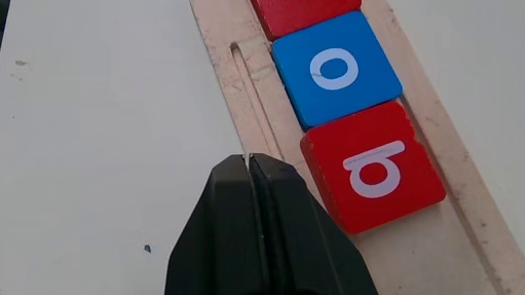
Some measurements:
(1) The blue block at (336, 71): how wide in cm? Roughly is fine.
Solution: Approximately 3 cm
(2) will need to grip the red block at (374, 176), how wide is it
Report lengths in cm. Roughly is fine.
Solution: Approximately 3 cm
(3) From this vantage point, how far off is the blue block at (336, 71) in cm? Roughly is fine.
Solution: Approximately 12 cm
